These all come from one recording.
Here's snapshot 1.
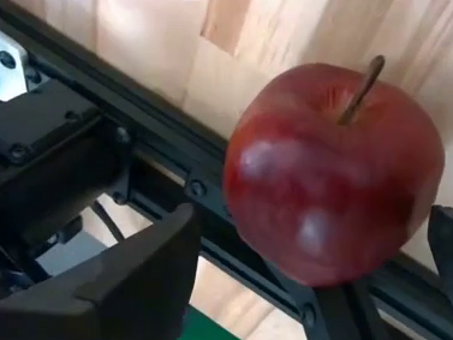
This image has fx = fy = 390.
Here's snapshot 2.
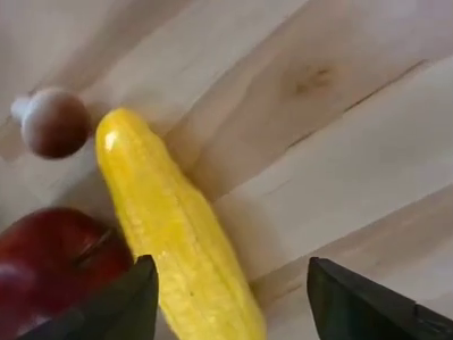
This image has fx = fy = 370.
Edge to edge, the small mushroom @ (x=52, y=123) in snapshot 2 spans 28 millimetres.
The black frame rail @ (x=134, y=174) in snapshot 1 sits 210 millimetres from the camera.
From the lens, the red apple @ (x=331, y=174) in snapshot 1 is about 105 millimetres away.
